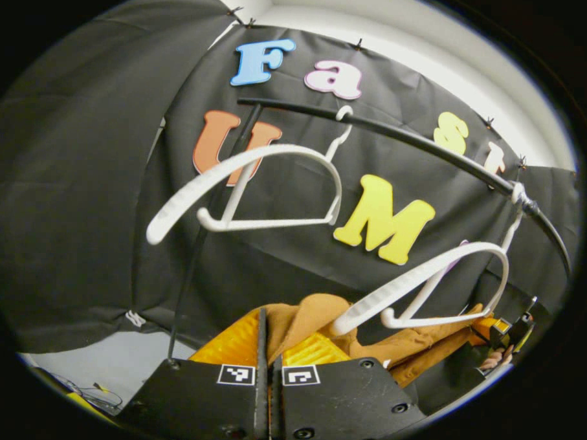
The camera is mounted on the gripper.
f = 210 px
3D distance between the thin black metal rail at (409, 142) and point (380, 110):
578 mm
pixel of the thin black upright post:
(189, 275)
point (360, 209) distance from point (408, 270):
338 mm
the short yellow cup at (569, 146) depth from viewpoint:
can't see any short yellow cup
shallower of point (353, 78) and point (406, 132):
point (406, 132)
